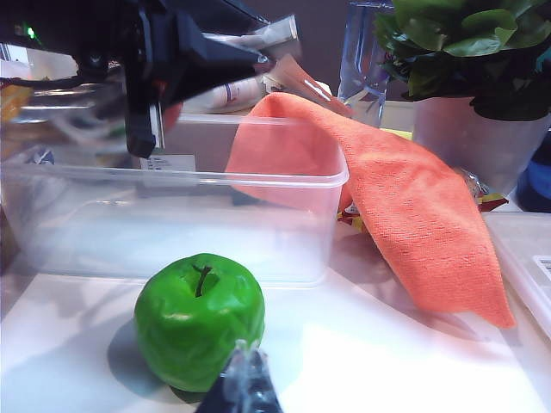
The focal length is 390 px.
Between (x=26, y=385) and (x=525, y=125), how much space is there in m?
0.468

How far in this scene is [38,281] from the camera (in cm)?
33.3

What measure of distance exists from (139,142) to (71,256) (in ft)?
0.592

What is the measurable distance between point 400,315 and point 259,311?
0.131 meters

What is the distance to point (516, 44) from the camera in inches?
11.52

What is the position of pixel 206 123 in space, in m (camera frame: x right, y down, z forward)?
(-0.079, -0.087, 0.416)

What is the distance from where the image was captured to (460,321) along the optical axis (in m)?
0.308

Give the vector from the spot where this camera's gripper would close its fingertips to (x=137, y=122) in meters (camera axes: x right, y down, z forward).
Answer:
(-0.066, -0.080, 0.109)

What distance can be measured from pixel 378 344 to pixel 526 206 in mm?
289

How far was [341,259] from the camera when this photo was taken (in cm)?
36.9

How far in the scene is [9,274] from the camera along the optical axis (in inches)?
13.14

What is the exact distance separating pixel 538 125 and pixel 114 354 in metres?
0.431

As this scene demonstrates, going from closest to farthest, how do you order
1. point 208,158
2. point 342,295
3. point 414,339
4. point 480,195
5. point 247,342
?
point 247,342, point 414,339, point 342,295, point 480,195, point 208,158

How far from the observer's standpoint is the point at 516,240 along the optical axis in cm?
34.5

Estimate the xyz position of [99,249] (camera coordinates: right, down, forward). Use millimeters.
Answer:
(-149, 37, 324)

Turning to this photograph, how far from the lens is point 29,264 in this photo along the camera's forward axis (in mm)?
337

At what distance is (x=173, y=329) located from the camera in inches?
8.41

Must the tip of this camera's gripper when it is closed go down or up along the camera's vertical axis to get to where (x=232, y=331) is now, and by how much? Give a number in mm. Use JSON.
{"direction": "down", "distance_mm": 34}

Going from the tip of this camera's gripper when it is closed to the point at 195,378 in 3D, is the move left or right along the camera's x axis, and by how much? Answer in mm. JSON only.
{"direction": "left", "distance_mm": 39}

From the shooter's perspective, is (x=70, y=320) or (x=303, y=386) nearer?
(x=303, y=386)

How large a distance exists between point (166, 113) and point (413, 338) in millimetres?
234

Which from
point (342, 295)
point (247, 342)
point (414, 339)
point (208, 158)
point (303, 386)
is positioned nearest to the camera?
point (247, 342)

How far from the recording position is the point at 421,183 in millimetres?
324

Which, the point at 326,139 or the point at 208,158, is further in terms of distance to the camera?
the point at 208,158

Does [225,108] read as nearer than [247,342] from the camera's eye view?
No

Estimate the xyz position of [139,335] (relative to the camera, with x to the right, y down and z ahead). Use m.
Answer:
(-0.082, 0.076, 0.230)

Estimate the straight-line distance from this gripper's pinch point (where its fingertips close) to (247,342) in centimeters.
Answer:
14.3
